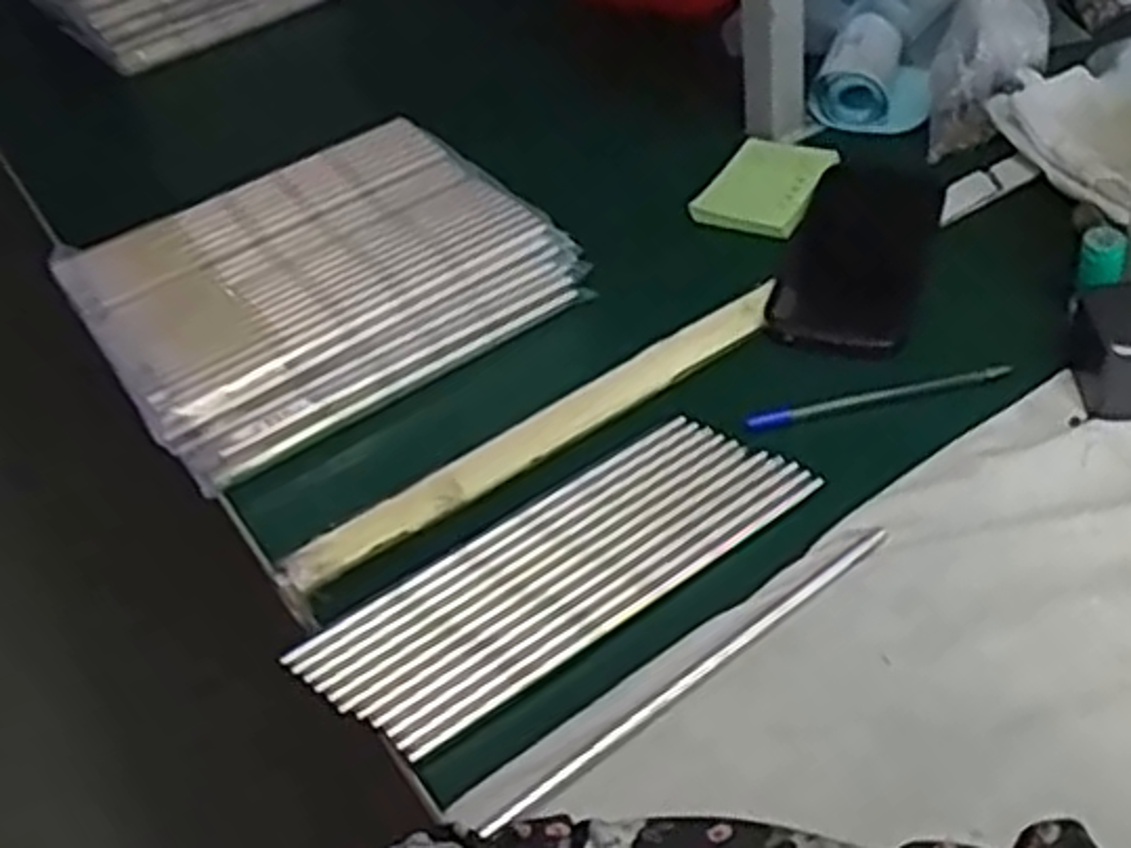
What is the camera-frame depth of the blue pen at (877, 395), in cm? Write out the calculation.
Edges: (745, 425), (1013, 368)
True span parallel to the image plane ≈ 14.2 cm
Apparent span = sqrt((1013 - 745)^2 + (425 - 368)^2) = 274 px
Focal length ≈ 1170 px
Distance = focal length * true span / apparent span = 1170 * 14.2 / 274 = 60.6 cm
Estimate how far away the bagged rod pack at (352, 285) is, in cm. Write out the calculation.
Edges: (147, 430), (548, 218)
True span parallel to the image plane ≈ 26.9 cm
Apparent span = sqrt((548 - 147)^2 + (430 - 218)^2) = 454 px
Distance = focal length * true span / apparent span = 1170 * 26.9 / 454 = 69.3 cm
